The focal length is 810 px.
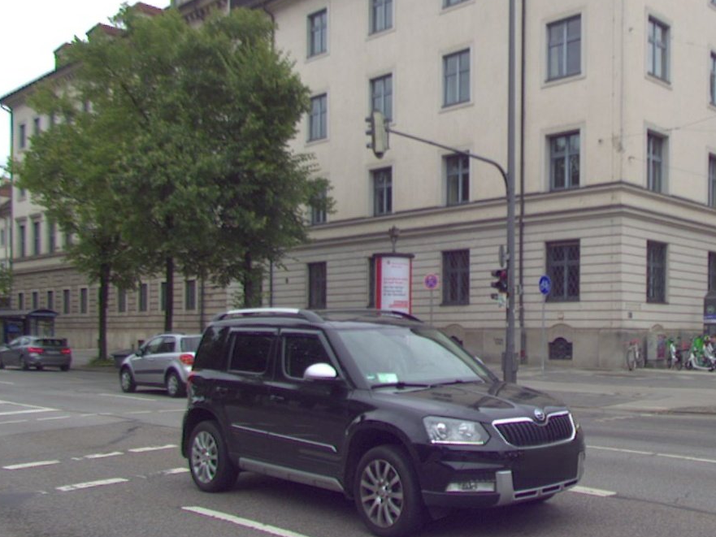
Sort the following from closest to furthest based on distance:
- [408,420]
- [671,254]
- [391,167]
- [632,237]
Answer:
[408,420] < [632,237] < [671,254] < [391,167]

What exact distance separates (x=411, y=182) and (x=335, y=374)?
98.2 ft

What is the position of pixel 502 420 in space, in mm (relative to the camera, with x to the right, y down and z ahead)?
(1160, 1177, 6329)

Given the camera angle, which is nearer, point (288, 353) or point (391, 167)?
point (288, 353)

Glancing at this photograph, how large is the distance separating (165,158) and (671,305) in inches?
738

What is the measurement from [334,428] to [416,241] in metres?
29.5

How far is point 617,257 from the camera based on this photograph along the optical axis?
27.8m

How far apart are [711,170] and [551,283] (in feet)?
44.8

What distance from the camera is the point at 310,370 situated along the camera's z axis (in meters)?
6.78

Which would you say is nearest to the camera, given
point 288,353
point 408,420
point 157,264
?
point 408,420

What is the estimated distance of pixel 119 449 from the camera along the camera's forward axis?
10.4m

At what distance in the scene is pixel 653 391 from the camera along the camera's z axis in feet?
64.1

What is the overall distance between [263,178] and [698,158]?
57.1 ft

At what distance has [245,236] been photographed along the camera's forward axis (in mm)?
29394

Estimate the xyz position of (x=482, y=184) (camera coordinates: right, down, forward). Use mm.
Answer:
(5129, -3335, 32994)

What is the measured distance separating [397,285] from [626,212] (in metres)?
8.70

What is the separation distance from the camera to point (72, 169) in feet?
98.7

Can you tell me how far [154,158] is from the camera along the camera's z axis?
2616 cm

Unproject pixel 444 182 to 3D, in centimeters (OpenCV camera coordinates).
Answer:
(380, -360, 3503)

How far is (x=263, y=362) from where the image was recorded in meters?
6.95

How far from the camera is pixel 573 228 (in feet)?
96.3

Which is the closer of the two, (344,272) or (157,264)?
(157,264)

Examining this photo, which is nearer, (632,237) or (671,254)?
(632,237)
